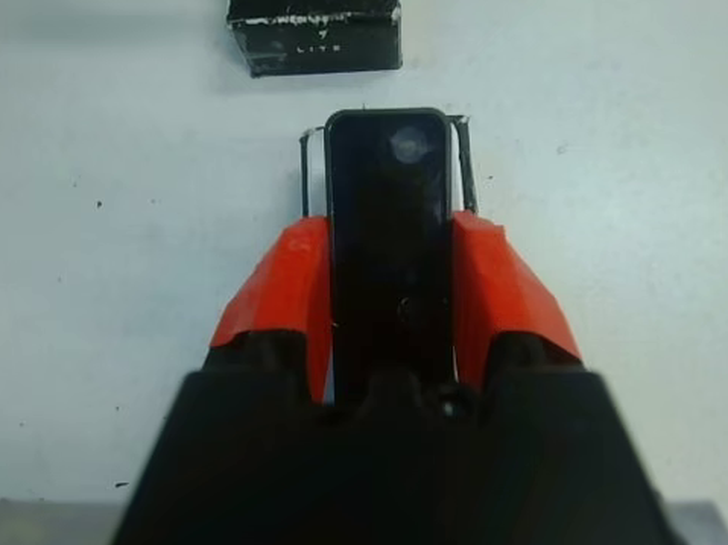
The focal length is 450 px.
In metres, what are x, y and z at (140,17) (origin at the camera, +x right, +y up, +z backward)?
(-0.081, 0.093, -0.167)

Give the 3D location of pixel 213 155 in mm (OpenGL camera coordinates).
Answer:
(-50, 39, -154)

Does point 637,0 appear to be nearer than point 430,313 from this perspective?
No

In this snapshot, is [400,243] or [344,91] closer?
[400,243]

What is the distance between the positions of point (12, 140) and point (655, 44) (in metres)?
0.23

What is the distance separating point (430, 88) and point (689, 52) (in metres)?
0.10

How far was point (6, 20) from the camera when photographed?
169 millimetres

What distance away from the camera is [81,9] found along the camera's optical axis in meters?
0.17

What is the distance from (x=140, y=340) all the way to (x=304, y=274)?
77 mm

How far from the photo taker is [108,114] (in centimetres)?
15.8

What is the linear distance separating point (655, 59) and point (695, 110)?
0.02m

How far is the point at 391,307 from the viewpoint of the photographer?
0.11 meters

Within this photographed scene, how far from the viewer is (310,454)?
0.171ft

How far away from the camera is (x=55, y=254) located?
0.15 meters

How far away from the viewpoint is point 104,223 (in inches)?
5.88

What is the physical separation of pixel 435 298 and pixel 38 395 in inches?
4.75

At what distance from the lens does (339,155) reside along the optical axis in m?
0.11

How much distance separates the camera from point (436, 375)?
0.373ft

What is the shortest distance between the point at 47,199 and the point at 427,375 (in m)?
0.14

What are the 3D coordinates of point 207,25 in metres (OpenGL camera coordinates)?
(-0.056, 0.089, -0.165)
